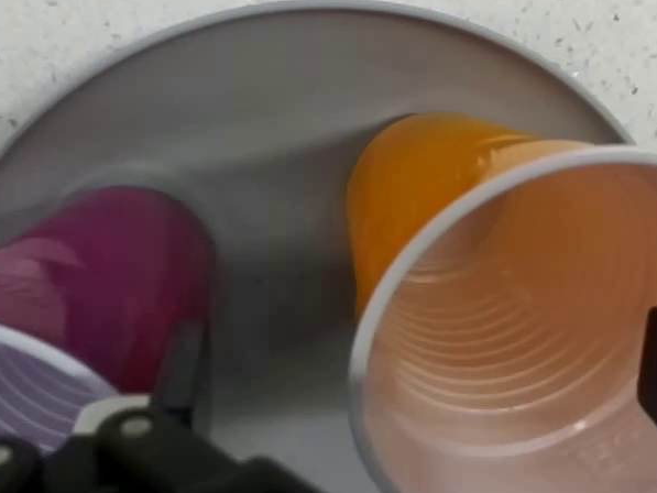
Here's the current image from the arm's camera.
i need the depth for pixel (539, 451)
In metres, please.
0.203 metres
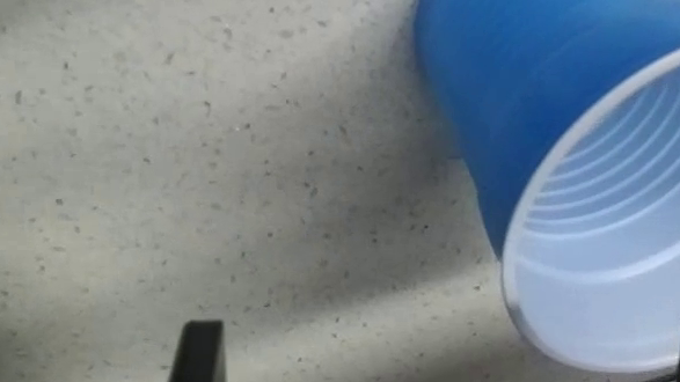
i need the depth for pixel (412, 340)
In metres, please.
0.359 metres
